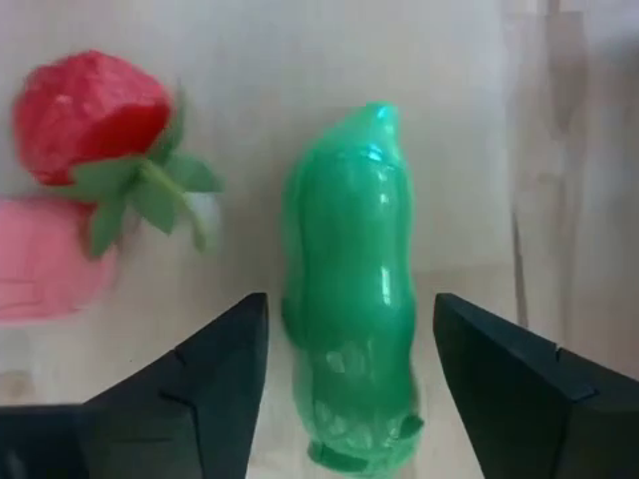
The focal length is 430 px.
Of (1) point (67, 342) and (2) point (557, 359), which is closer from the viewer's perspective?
(2) point (557, 359)

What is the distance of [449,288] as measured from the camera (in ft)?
0.386

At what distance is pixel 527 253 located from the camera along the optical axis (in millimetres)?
118

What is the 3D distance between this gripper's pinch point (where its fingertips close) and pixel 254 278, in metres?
0.030

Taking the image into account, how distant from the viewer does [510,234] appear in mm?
117

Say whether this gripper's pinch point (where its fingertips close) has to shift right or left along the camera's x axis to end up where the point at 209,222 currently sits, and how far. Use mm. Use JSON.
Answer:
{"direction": "left", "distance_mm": 39}

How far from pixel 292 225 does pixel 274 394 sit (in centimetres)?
5.2

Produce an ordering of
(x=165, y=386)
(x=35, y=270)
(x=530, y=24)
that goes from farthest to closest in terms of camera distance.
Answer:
(x=530, y=24) > (x=35, y=270) > (x=165, y=386)

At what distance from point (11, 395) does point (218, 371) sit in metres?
0.083

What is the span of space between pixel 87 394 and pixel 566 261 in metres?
0.135

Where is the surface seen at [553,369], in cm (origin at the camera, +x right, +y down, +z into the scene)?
(3.6, 2.0, 6.7)

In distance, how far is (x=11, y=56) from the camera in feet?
0.335

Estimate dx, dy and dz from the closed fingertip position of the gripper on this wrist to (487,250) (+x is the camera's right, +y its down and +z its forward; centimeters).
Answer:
(3.4, -1.6, 0.8)

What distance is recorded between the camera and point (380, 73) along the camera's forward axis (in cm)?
10.9

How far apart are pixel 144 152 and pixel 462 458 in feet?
0.389

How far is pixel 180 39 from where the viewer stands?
0.104 meters

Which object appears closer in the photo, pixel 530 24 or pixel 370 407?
pixel 370 407

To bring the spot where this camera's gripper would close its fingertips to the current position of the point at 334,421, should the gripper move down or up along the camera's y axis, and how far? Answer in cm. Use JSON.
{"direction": "down", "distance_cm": 1.9}

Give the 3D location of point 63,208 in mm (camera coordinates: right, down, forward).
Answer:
(-53, -6, 89)

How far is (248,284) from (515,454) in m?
0.071

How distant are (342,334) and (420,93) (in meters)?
0.064

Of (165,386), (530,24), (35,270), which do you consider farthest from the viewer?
(530,24)

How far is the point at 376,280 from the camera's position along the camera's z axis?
0.289ft

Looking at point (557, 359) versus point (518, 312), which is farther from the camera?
point (518, 312)

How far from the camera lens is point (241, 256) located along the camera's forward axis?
0.112 meters

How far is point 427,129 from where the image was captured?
0.366ft

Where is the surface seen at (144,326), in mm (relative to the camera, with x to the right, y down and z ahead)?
(-46, 23, 113)
